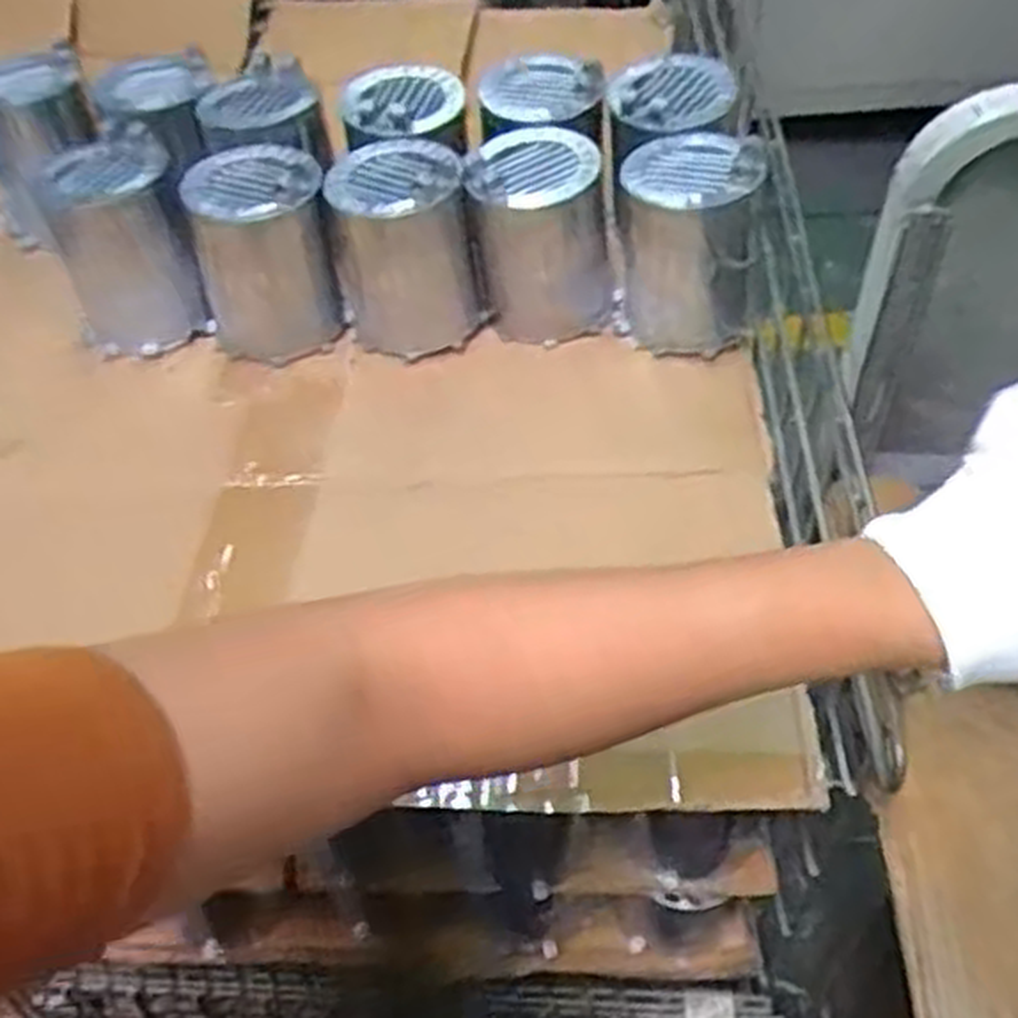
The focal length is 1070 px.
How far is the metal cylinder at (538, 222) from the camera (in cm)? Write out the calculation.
Endpoints: (529, 127), (548, 344)
Physical size ≈ 14.9 cm
Size in the image = √((548 - 529)² + (344 - 127)²) = 218 px
Distance from the camera = focal length × physical size / size in the image = 1070 × 14.9 / 218 = 73.1 cm
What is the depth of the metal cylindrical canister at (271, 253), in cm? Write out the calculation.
Endpoints: (241, 146), (297, 359)
Physical size ≈ 15.1 cm
Size in the image = √((297 - 241)² + (359 - 146)²) = 220 px
Distance from the camera = focal length × physical size / size in the image = 1070 × 15.1 / 220 = 73.4 cm
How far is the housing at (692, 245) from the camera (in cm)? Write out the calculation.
Endpoints: (700, 131), (681, 356)
Physical size ≈ 15.0 cm
Size in the image = √((700 - 681)² + (356 - 131)²) = 226 px
Distance from the camera = focal length × physical size / size in the image = 1070 × 15.0 / 226 = 71.0 cm
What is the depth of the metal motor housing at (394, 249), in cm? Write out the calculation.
Endpoints: (383, 142), (416, 360)
Physical size ≈ 15.1 cm
Size in the image = √((416 - 383)² + (360 - 142)²) = 220 px
Distance from the camera = focal length × physical size / size in the image = 1070 × 15.1 / 220 = 73.4 cm
